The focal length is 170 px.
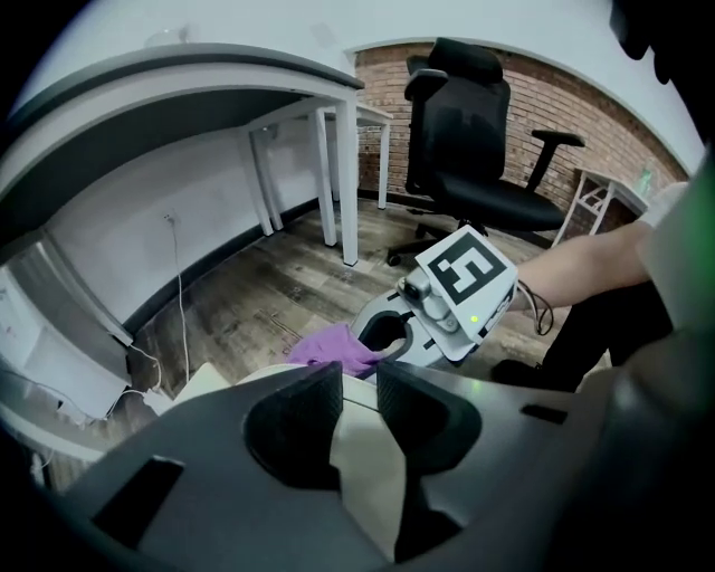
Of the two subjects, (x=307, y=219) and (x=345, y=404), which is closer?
(x=345, y=404)

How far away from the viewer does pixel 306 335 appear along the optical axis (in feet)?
1.859

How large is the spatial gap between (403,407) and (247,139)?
1.277m

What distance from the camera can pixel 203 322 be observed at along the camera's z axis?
0.587 m

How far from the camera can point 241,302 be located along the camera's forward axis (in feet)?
2.219

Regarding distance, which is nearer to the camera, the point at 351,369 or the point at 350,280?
the point at 351,369

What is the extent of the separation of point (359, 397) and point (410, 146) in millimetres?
681

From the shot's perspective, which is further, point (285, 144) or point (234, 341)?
point (285, 144)

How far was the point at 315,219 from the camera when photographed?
1302 mm

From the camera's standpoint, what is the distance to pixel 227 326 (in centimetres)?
58.1

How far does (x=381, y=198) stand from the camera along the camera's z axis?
4.536ft

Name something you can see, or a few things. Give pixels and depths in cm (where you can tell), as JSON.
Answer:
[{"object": "black office chair", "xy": [470, 134]}, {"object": "white desk", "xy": [168, 89]}, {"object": "cloth", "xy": [330, 349], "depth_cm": 14.5}]

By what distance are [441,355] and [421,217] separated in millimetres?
1408

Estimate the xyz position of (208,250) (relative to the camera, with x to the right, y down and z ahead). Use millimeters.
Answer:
(-903, -184, 819)

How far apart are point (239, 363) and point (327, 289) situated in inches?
17.52

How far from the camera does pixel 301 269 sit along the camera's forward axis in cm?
83.6

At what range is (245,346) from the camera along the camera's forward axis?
52.4cm

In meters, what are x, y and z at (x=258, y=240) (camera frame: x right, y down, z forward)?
(-0.706, -0.289, 1.089)
